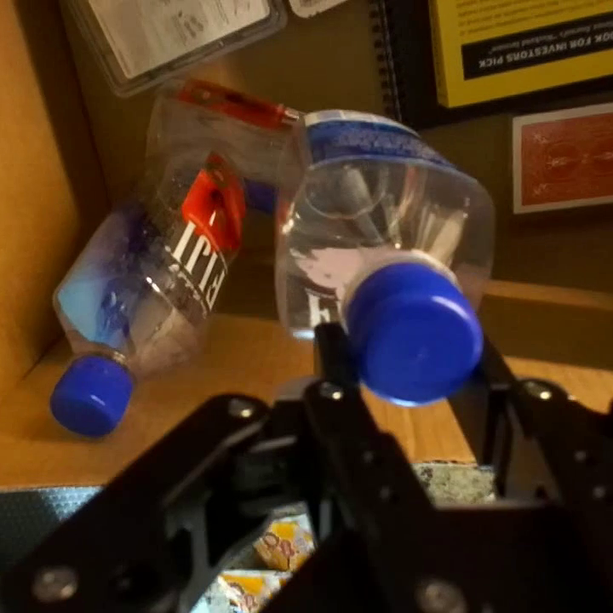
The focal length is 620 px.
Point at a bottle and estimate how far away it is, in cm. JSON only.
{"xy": [136, 295], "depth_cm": 28.3}
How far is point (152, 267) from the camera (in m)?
0.286
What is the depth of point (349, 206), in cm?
18.4
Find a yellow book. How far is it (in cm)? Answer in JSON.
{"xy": [514, 45], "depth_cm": 35.9}
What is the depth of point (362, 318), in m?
0.152
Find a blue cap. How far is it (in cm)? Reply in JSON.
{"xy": [91, 397], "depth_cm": 25.4}
